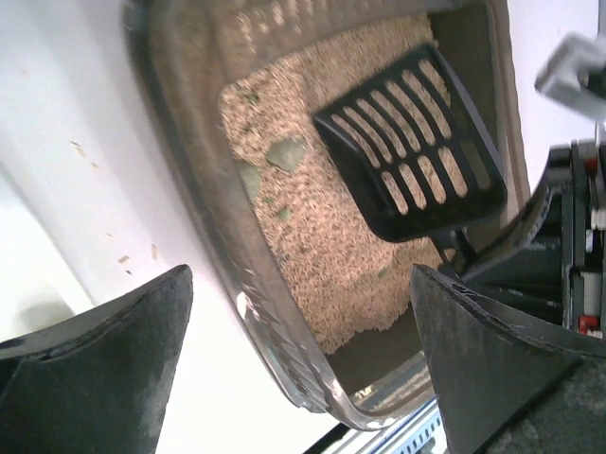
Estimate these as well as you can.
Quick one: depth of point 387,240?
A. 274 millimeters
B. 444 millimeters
A. 274 millimeters
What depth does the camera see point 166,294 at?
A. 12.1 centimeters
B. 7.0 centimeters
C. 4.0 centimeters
A. 12.1 centimeters
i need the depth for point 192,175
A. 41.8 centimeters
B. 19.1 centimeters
B. 19.1 centimeters
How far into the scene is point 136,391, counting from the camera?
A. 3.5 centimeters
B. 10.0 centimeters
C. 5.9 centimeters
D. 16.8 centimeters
B. 10.0 centimeters
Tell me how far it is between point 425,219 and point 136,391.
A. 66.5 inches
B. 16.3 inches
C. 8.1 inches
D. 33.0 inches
C. 8.1 inches
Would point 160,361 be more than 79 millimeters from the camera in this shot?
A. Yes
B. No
A. Yes
